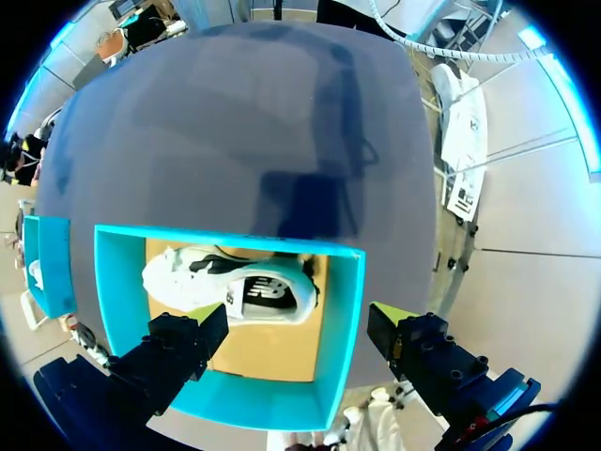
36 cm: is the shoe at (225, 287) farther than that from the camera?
no
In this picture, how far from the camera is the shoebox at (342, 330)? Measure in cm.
22 cm
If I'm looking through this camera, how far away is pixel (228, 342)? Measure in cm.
32 cm
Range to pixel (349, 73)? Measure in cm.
35 cm
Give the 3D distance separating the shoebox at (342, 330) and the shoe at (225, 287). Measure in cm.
15 cm
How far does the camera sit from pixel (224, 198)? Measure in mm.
326 mm
